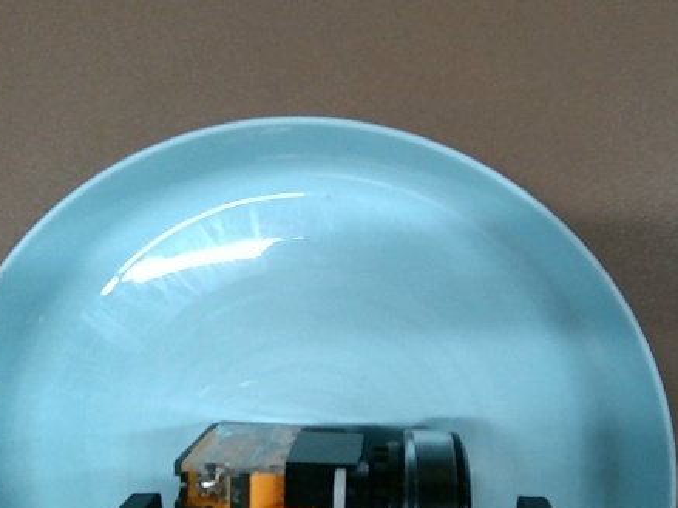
the surface at (2, 314) camera distance:
15.4 cm
the surface at (488, 173) or the surface at (101, 90) farther away:
the surface at (101, 90)
the surface at (627, 187) camera distance:
15.8 cm
depth of the surface at (542, 17):
16.0 cm
the surface at (465, 226) distance from viewpoint:
15.0 cm
